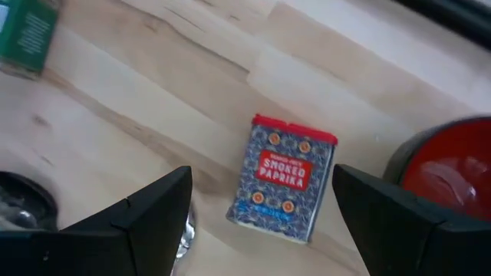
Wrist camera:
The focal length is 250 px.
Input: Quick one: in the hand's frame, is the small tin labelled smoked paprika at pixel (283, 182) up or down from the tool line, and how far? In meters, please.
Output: 0.039 down
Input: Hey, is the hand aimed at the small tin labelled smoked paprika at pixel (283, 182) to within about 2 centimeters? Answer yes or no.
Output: No.
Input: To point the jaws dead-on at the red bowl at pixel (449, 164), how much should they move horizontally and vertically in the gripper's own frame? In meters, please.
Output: 0.146 to the right; 0.031 down
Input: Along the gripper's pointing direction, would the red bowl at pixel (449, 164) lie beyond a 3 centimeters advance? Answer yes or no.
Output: Yes.
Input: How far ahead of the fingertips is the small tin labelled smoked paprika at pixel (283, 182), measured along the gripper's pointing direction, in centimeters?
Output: 6.1
